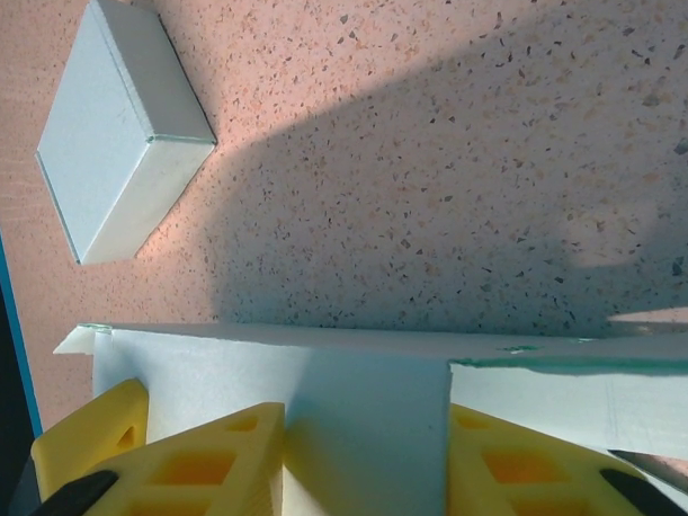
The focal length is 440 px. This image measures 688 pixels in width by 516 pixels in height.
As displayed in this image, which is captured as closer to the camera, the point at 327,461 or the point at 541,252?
the point at 327,461

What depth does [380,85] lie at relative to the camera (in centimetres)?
19.2

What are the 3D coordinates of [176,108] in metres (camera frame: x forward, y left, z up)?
(0.256, 0.097, 0.087)

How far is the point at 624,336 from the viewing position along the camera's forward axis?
147 millimetres

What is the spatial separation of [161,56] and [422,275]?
0.210 m

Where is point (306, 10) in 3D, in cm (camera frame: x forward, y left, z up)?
(21.2, 1.8, 11.9)

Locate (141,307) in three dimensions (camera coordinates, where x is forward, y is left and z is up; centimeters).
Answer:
(36.1, 16.6, -4.0)

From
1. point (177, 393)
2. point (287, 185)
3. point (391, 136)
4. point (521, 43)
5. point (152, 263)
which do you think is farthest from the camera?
point (152, 263)

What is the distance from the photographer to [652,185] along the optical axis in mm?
136

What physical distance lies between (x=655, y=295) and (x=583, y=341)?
26 millimetres

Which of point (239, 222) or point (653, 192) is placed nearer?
point (653, 192)

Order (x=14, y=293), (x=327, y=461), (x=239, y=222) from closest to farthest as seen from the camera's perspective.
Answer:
(x=327, y=461), (x=239, y=222), (x=14, y=293)

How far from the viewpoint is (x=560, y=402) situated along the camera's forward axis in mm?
141

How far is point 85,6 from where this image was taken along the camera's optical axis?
35.1 cm

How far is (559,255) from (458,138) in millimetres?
59

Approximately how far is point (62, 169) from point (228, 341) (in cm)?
28.9

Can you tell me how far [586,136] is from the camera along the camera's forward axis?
0.146m

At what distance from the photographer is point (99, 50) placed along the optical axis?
10.13 inches

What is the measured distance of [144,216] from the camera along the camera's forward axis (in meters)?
0.304

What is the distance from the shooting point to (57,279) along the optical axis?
1.555 feet

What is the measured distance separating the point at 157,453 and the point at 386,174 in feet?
0.502

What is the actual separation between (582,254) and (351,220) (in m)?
0.102

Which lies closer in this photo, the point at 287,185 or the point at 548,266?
the point at 548,266
